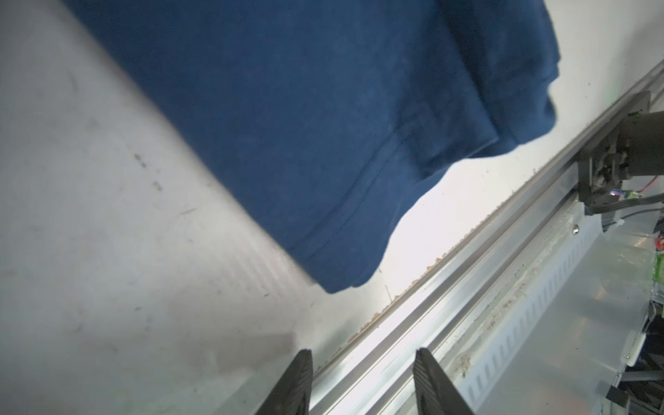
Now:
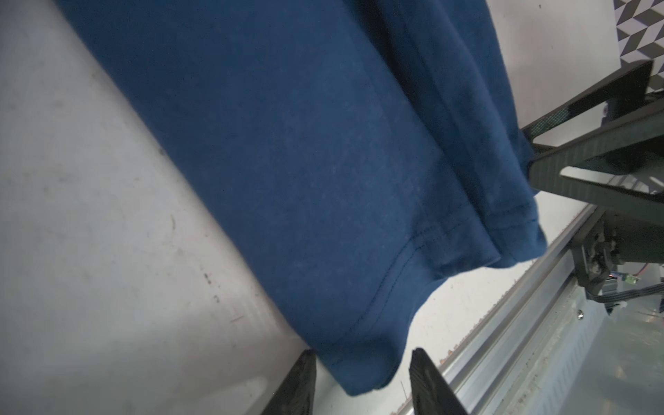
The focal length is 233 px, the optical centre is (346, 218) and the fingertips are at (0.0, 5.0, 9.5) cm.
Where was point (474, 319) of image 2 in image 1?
[467, 230]
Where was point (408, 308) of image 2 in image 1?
[392, 207]
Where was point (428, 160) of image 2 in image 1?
[416, 15]
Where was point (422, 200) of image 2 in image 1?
[408, 75]
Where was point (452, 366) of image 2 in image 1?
[440, 273]
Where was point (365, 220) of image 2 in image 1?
[337, 99]
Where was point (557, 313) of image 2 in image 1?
[552, 228]
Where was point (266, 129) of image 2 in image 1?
out of view
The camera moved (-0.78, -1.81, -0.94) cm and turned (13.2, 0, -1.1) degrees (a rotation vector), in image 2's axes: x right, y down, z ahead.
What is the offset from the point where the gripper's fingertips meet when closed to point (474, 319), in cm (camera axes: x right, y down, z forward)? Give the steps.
In image 1: (467, 230)
Lens distortion: small, but non-square pixels can throw off triangulation
Estimated depth ≈ 16.4 cm
Right of the camera ≈ 9.0 cm
Down from the camera ≈ 6.6 cm
From the fingertips = (right, down, depth) - fingertips = (9.0, 6.6, 16.4) - (0.0, 5.0, 9.5) = (9.0, 1.6, 6.9) cm
Between the fingers? no
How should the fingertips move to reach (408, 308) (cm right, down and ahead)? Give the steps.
In image 1: (392, 207)
Lens distortion: small, but non-square pixels can throw off triangulation
Estimated depth ≈ 11.1 cm
Right of the camera ≈ 3.0 cm
Down from the camera ≈ 4.0 cm
From the fingertips = (right, down, depth) - fingertips = (3.0, 4.0, 11.1) - (0.0, 5.0, 9.5) = (3.0, -1.0, 1.6) cm
Between the fingers? no
